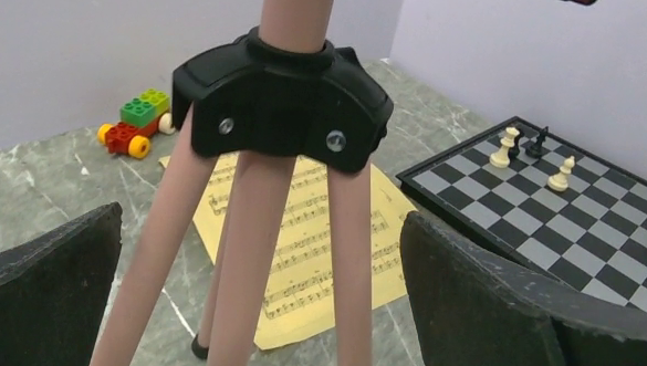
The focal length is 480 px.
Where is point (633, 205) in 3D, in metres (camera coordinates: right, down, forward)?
(0.396, 0.027, 0.650)

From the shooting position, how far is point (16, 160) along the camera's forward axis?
53.3 centimetres

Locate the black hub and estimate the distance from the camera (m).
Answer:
(281, 103), 0.142 m

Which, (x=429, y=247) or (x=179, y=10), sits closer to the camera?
(x=429, y=247)

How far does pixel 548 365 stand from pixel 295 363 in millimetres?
363

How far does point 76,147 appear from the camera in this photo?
1.879 feet

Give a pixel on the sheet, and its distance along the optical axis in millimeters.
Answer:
[299,248], 489 millimeters

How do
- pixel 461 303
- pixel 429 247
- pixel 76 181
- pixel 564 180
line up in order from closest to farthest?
pixel 461 303, pixel 429 247, pixel 76 181, pixel 564 180

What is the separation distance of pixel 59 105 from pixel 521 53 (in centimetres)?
68.7

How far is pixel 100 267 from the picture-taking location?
5.03 inches

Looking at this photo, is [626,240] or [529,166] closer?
[626,240]

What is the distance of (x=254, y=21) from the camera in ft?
2.312

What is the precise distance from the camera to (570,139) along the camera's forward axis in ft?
2.518

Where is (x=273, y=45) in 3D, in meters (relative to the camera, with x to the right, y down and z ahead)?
(-0.014, -0.039, 0.134)

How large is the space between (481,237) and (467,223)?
0.021m

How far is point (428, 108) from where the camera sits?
0.812 m

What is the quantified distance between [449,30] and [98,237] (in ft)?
2.729

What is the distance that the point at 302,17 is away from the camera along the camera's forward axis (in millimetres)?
129

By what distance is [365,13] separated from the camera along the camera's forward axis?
0.855m
